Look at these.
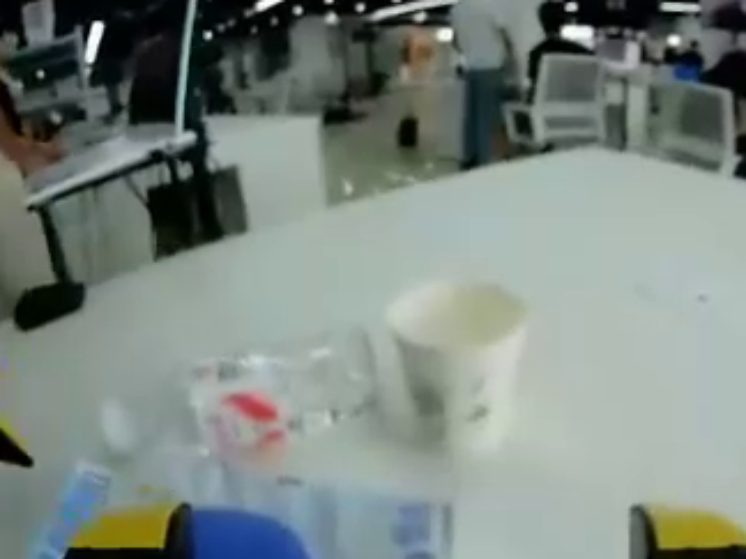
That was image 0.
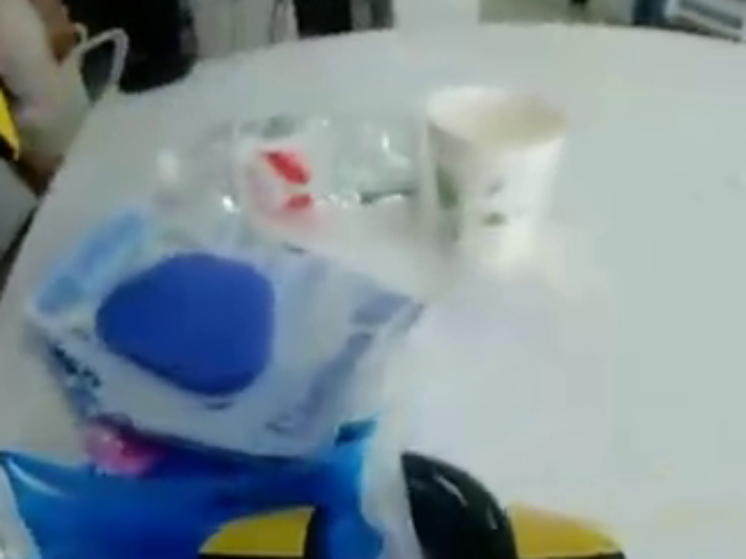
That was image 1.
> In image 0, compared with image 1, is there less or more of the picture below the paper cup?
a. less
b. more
a
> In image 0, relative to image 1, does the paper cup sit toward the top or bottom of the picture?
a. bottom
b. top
a
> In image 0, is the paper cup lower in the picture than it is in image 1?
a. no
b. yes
b
